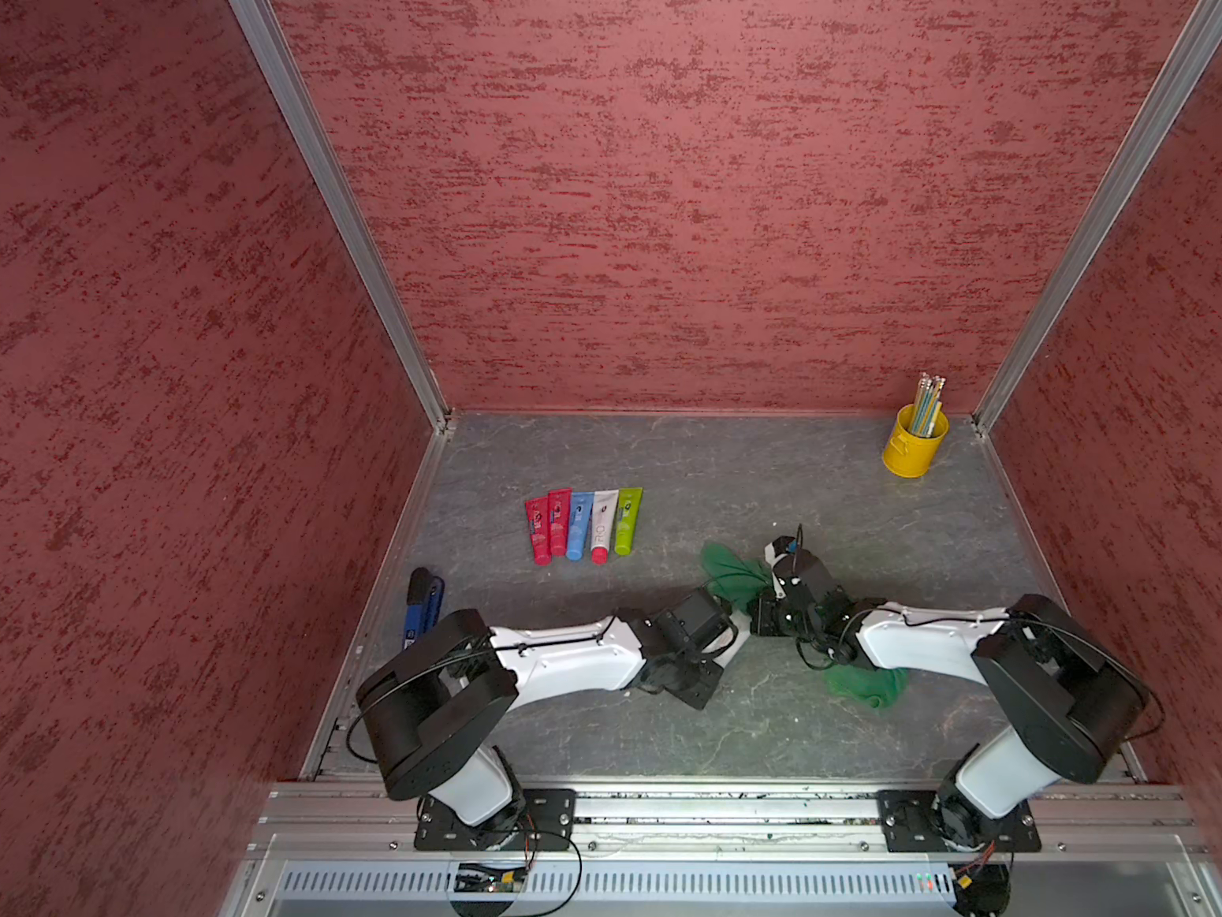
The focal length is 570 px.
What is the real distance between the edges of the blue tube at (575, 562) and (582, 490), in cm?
14.7
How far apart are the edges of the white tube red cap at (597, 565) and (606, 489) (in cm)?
15.8
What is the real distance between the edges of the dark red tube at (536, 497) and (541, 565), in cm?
14.4
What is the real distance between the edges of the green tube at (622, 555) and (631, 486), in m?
0.144
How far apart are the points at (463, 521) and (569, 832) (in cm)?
55.9
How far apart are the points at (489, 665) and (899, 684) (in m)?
0.640
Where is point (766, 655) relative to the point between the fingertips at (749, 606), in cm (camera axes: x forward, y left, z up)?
-3.4, -2.4, -6.9
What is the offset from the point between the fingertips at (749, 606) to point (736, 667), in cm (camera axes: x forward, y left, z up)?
-4.5, 2.4, -8.4
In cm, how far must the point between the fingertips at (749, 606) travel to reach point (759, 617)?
10.9
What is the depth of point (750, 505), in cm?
108.6
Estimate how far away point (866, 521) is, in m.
1.070
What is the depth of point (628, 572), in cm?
100.0
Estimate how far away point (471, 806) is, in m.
0.601
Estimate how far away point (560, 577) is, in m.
0.989
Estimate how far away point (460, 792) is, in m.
0.561
